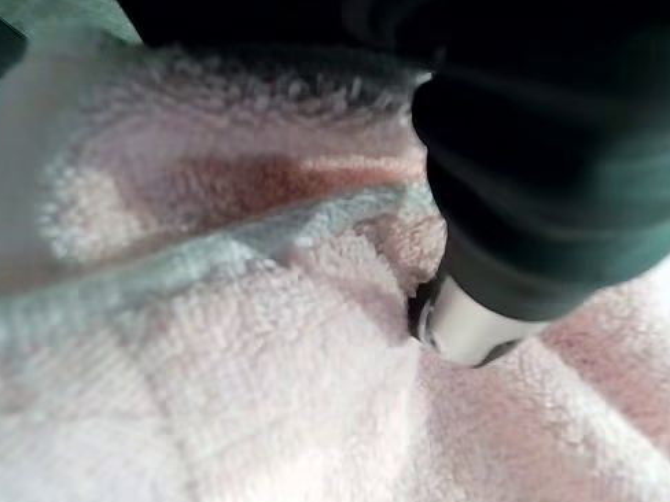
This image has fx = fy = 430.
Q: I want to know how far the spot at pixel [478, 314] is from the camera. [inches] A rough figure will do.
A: That's 3 inches.
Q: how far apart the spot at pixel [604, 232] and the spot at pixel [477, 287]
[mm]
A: Roughly 23 millimeters in a straight line.
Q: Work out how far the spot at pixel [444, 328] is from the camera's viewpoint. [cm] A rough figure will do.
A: The camera is 9 centimeters from the spot at pixel [444, 328].
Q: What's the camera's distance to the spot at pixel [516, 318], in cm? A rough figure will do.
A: It's about 8 centimeters away.
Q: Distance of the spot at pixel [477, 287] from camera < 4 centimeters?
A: no
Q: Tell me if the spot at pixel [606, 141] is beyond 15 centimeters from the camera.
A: no
